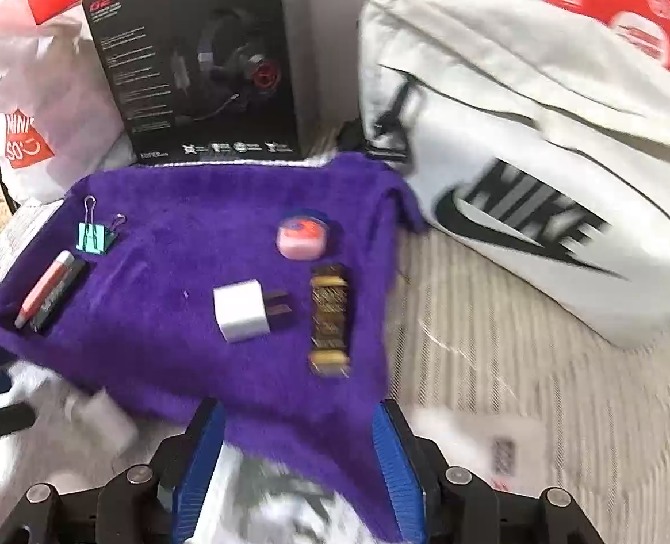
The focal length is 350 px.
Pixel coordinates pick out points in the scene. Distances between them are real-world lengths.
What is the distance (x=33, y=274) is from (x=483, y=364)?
0.386 m

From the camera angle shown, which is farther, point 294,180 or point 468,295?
point 294,180

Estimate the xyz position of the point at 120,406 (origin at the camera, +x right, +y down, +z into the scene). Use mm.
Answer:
(-122, 74, 164)

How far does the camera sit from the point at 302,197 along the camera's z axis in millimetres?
285

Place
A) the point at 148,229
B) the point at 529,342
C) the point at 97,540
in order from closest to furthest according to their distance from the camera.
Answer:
the point at 97,540, the point at 529,342, the point at 148,229

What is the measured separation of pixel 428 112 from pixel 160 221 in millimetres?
245

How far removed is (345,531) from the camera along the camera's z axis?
0.469 ft

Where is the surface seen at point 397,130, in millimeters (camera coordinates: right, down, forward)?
(44, -98, 228)

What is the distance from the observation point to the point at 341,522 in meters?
0.147

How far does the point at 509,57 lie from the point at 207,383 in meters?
0.289

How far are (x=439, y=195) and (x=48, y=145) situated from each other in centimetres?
39.5

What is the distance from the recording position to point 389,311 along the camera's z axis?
234mm

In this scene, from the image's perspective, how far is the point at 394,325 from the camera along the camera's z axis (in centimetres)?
22.7

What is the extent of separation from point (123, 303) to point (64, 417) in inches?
3.95

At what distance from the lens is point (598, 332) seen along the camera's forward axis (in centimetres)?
21.1

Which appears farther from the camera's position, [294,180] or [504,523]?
[294,180]

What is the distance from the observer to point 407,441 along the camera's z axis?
0.289ft

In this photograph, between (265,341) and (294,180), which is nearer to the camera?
(265,341)

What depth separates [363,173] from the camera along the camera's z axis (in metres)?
0.267

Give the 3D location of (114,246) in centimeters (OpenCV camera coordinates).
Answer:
(-20.1, -2.9, 28.1)

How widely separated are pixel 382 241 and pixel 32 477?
0.296m

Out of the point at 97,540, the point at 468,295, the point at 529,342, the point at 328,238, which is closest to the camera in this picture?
the point at 97,540

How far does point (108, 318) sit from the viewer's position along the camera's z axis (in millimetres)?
227
